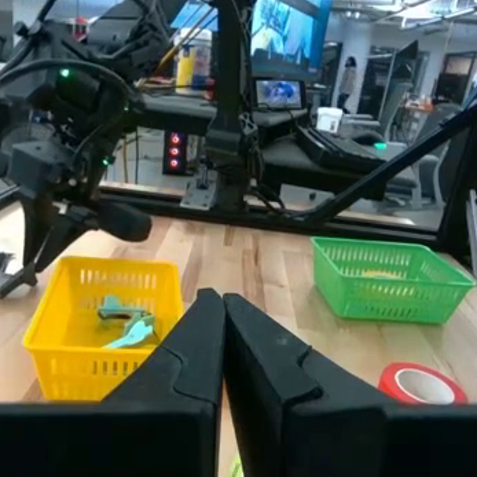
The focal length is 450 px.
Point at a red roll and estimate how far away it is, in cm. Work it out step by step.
Location: (414, 382)
Endpoints: (378, 383), (457, 383)
Size in the image = 457 − 378 = 79 px
True size ≈ 6.5 cm
Distance = focal length × true size / size in the image = 450 × 6.5 / 79 = 37.0 cm
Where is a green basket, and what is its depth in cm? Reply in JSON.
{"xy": [386, 282], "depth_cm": 48.2}
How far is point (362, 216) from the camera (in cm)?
85.1
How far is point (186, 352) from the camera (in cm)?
7.4
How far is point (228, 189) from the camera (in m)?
0.766
